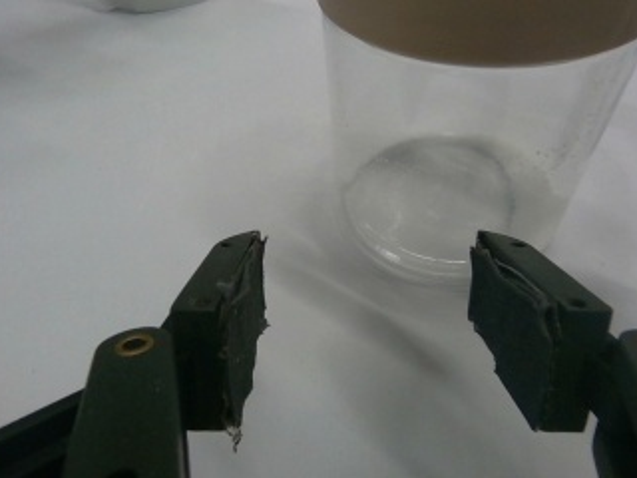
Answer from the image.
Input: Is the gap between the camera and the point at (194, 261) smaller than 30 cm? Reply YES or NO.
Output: YES
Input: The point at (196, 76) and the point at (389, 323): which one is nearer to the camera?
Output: The point at (389, 323)
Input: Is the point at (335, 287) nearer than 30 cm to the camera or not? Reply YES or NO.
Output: YES
